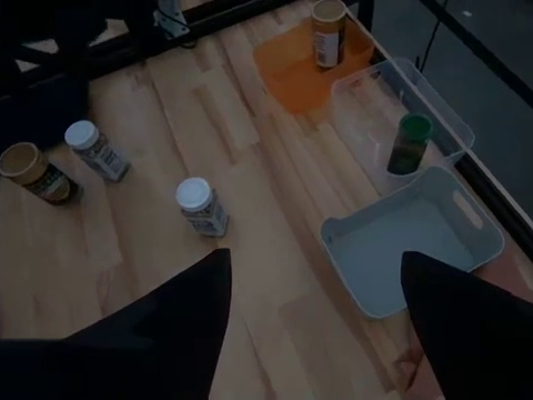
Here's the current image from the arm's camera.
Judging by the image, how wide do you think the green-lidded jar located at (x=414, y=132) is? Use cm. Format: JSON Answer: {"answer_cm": 4.1}
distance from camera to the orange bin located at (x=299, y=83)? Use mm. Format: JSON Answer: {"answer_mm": 671}
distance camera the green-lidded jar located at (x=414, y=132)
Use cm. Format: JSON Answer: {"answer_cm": 47.2}
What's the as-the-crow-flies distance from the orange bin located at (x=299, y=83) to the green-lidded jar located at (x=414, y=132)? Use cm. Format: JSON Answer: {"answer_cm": 27.8}
